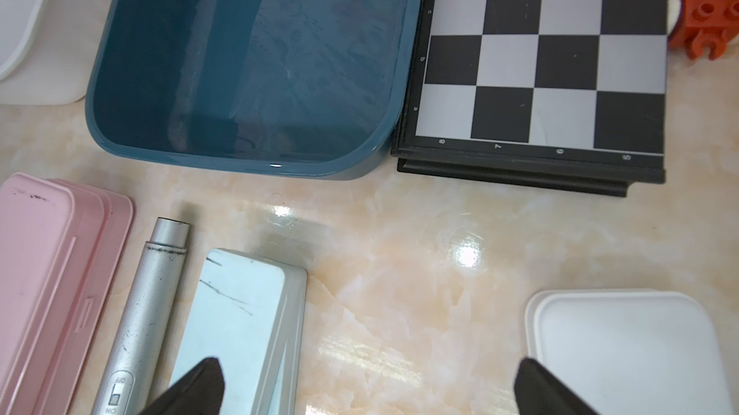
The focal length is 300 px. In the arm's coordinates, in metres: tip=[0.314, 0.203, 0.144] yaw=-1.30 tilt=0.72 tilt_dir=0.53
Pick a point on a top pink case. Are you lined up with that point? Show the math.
Top pink case: at (32, 291)
Where the gripper would land if lowered vertically: (409, 325)
Error right in the image: about -0.281 m
Error up in the image: about 0.018 m
Image right, in the arm's axes = (cos(yaw), sin(yaw)) = (cos(-1.30), sin(-1.30)) = (0.267, -0.964)
Image up, in the arm's axes = (-sin(yaw), cos(yaw)) = (0.964, 0.267)
Move = error right * image right + error up * image up = -0.281 * (0.267, -0.964) + 0.018 * (0.964, 0.267) = (-0.058, 0.276) m
Target = tip + move = (0.314, 0.203) + (-0.058, 0.276) = (0.256, 0.479) m
Distance to move = sqrt((-0.058)^2 + 0.276^2) = 0.282 m
Lined up (within 0.02 m)? 0.282 >= 0.02, so no
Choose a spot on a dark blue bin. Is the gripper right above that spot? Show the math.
Dark blue bin: at (252, 66)
Where the gripper would land if lowered vertically: (409, 325)
Error right in the image: about -0.144 m
Error up in the image: about 0.214 m
Image right, in the arm's axes = (cos(yaw), sin(yaw)) = (cos(-1.30), sin(-1.30)) = (0.267, -0.964)
Image up, in the arm's axes = (-sin(yaw), cos(yaw)) = (0.964, 0.267)
Move = error right * image right + error up * image up = -0.144 * (0.267, -0.964) + 0.214 * (0.964, 0.267) = (0.168, 0.196) m
Target = tip + move = (0.314, 0.203) + (0.168, 0.196) = (0.482, 0.399) m
Distance to move = sqrt(0.168^2 + 0.196^2) = 0.258 m
Lined up (within 0.02 m)? 0.258 >= 0.02, so no
